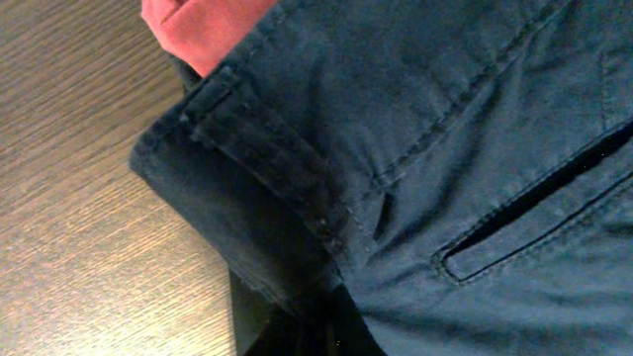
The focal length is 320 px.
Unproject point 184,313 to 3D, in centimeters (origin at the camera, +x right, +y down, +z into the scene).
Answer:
(-6.9, 7.3, 17.1)

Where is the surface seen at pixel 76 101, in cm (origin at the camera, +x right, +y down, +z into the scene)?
(-10.9, -3.5, 14.6)

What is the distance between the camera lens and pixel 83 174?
0.502 feet

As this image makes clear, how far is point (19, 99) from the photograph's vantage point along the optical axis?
14.4 centimetres

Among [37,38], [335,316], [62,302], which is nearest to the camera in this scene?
[335,316]

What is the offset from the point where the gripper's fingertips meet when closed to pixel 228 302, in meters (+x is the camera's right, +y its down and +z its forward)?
(-0.045, 0.032, 0.077)

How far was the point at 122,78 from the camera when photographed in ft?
0.477

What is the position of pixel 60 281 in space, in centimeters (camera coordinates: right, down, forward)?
(-13.0, 5.3, 16.3)

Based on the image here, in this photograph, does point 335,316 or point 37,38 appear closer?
point 335,316

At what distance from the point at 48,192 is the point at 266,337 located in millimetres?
153

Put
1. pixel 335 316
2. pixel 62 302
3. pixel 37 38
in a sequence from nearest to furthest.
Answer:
pixel 335 316
pixel 37 38
pixel 62 302

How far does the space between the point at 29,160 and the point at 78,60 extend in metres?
0.053

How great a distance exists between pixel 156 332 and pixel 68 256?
0.060 metres

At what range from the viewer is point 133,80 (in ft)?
0.479

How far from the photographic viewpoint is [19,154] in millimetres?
149

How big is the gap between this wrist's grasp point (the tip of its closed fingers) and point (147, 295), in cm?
11.7

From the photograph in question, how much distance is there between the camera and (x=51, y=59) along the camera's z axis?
14.2 cm

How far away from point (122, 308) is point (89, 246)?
0.121 feet

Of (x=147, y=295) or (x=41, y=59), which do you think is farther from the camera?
(x=147, y=295)

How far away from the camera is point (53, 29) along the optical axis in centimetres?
14.0

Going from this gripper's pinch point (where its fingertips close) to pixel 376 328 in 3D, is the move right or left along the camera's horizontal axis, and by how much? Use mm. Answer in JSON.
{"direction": "right", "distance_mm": 32}

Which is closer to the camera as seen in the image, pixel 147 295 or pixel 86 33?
pixel 86 33

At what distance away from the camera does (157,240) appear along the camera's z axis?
0.162 meters

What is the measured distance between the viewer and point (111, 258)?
16.2 cm

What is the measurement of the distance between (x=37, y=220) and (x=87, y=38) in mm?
91

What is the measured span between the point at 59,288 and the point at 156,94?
11.3 centimetres

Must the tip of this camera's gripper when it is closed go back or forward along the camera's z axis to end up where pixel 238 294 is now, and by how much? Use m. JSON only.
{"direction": "forward", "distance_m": 0.074}
